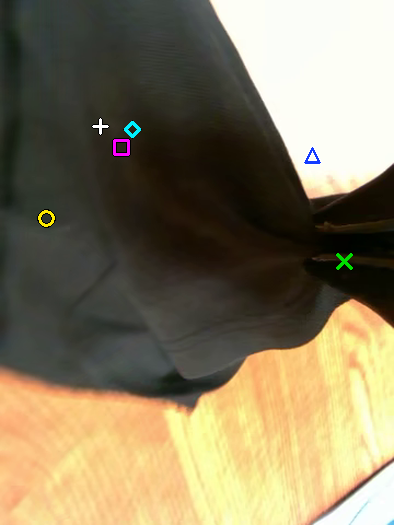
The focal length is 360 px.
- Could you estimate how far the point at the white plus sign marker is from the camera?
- about 210 millimeters
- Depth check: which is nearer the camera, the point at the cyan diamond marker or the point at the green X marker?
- the point at the green X marker
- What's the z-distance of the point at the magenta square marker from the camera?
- about 216 millimeters
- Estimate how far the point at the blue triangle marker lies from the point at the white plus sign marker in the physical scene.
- about 151 millimeters
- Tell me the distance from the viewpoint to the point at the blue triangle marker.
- about 256 millimeters
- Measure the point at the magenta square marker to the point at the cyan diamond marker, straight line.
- about 12 millimeters
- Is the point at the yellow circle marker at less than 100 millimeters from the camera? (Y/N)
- N
